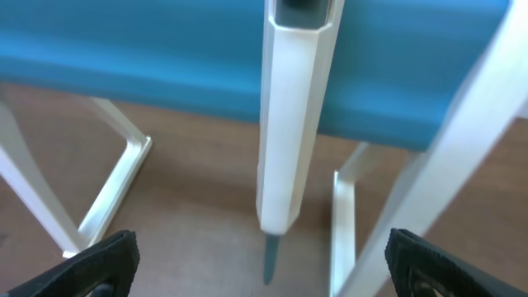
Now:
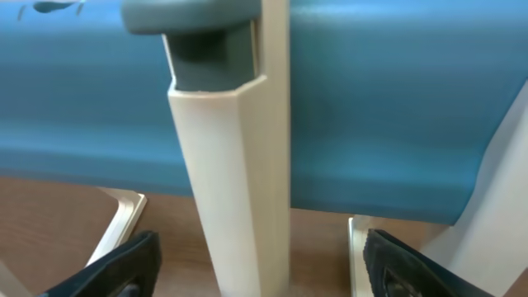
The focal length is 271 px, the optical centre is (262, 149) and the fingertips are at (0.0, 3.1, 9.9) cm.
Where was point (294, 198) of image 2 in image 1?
[320, 125]
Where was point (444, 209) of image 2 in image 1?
[418, 138]
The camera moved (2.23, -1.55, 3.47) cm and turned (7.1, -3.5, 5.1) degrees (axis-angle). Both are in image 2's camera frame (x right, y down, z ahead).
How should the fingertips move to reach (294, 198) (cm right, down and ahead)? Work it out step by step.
Same point in image 1: (320, 125)
Lens distortion: small
Corrected for the turn = (320, 125) rotated by (-7.1, 3.5, -5.1) degrees = (336, 153)
Parallax in y = 153 − 198 = -45 px
Pixels from centre = 153 − 149 = 4 px
Depth = (focal length × move down − pixels from centre × move ahead) ÷ parallax = (271 × (-1.55) − 4 × 3.47) ÷ (-45) = (-420.05 − 13.88) ÷ (-45) = -433.93 ÷ (-45) = 9.6 cm
Right of the camera = (x − centre x) × depth ÷ focal length = (294 − 262) × 9.6 ÷ 271 = 1.1 cm
Down from the camera = (y − centre y) × depth ÷ focal length = (198 − 149) × 9.6 ÷ 271 = 1.7 cm
Offset = (right, down, depth) − fingertips = (1.1, 1.7, 9.6) − (0.0, 3.1, 9.9) = (1.1, -1.4, -0.3) cm
If I closed now, would that point be between the fingertips? maybe
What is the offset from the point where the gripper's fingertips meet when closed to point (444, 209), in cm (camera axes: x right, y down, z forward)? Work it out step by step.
Same point in image 1: (418, 138)
Lens distortion: small
Corrected for the turn = (418, 138) rotated by (-7.1, 3.5, -5.1) degrees = (441, 157)
Parallax in y = 157 − 209 = -52 px
Pixels from centre = 157 − 149 = 8 px
Depth = (focal length × move down − pixels from centre × move ahead) ÷ parallax = (271 × (-1.55) − 8 × 3.47) ÷ (-52) = (-420.05 − 27.76) ÷ (-52) = -447.81 ÷ (-52) = 8.6 cm
Right of the camera = (x − centre x) × depth ÷ focal length = (444 − 262) × 8.6 ÷ 271 = 5.8 cm
Down from the camera = (y − centre y) × depth ÷ focal length = (209 − 149) × 8.6 ÷ 271 = 1.9 cm
Offset = (right, down, depth) − fingertips = (5.8, 1.9, 8.6) − (0.0, 3.1, 9.9) = (5.8, -1.2, -1.3) cm
If I closed now, would that point be between the fingertips? no
